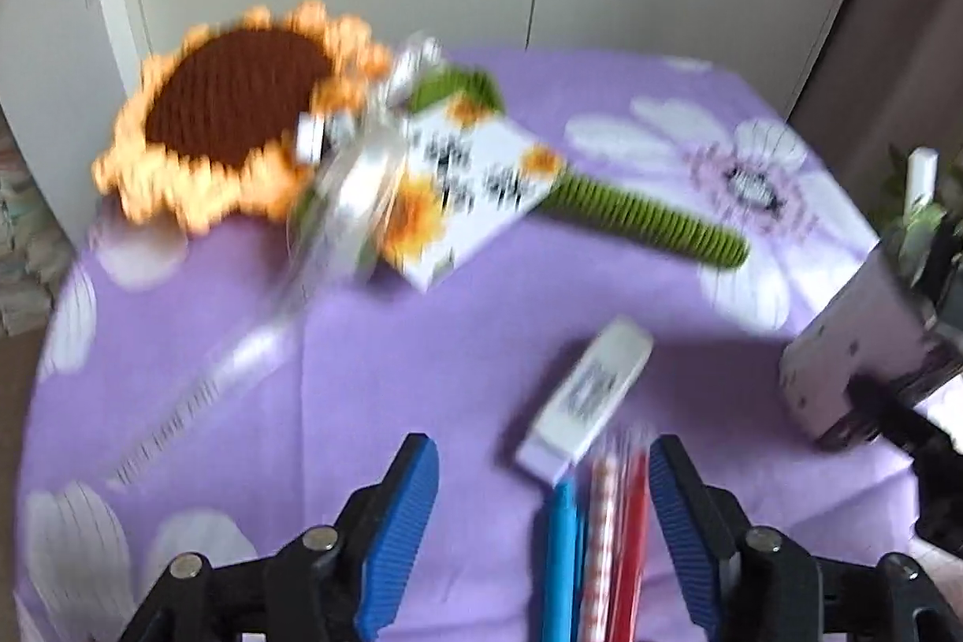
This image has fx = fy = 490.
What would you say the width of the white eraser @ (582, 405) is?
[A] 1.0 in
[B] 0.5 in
[A]
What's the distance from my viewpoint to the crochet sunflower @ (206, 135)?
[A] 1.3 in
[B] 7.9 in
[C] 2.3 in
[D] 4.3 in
[B]
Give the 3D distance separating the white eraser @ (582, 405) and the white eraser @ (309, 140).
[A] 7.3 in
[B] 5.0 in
[A]
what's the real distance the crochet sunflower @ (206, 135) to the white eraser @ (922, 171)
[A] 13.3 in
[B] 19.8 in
[A]
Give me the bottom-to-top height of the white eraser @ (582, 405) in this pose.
0.7 in
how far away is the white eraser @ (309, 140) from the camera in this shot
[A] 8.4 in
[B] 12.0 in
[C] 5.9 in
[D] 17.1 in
[A]
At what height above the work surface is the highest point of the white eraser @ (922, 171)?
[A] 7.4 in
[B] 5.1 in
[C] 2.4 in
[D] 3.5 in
[B]
